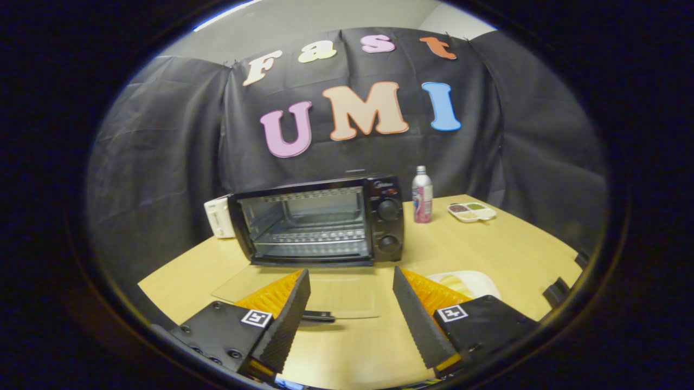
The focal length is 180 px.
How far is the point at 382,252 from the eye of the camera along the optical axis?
1.096ft

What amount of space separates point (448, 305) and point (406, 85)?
0.95 meters

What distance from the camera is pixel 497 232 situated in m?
0.38

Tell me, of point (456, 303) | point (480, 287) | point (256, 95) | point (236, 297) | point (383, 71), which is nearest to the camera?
point (456, 303)

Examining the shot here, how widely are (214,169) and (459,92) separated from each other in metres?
1.47

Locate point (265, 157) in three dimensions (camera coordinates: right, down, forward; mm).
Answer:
(-465, -276, 860)

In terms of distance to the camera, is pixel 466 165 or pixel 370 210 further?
pixel 466 165

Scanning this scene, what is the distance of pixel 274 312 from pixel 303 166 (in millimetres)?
844

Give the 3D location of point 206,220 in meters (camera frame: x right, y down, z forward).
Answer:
(-0.829, 0.123, 0.762)

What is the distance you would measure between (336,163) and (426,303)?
2.625ft

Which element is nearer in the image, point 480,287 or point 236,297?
point 480,287

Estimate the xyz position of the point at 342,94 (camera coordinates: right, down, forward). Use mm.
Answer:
(-44, -597, 708)

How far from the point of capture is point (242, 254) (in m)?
0.44

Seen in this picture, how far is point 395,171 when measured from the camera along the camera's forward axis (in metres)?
0.80

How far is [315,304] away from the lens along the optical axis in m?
0.26

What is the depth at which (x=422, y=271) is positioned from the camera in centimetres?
32.1

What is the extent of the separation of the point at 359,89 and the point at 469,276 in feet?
3.02

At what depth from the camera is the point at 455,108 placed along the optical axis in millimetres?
650

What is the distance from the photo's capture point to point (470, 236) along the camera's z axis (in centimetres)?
40.6

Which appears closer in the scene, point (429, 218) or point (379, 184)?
point (379, 184)

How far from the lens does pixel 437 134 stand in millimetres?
717

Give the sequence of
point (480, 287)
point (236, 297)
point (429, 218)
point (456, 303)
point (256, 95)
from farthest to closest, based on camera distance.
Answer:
point (256, 95), point (429, 218), point (236, 297), point (480, 287), point (456, 303)
